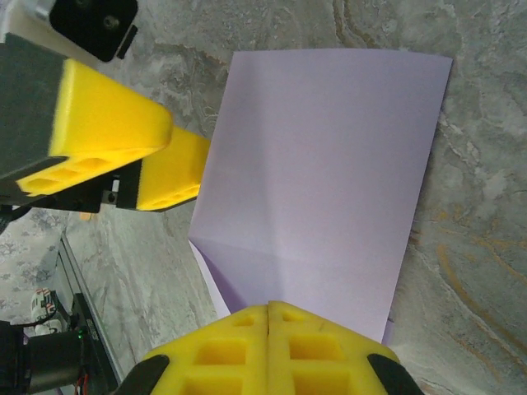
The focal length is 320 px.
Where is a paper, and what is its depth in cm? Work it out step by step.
Pixel: (306, 203)
Endpoints: (209, 155), (415, 206)
Span in the image = √((415 − 209)² + (206 − 155)²) = 212 px
Physical span ≈ 10.2 cm
Depth = focal length × physical span ÷ span in the image = 320 × 10.2 ÷ 212 = 15.4 cm
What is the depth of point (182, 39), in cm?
29.7
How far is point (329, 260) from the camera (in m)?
0.138
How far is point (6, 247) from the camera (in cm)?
58.1
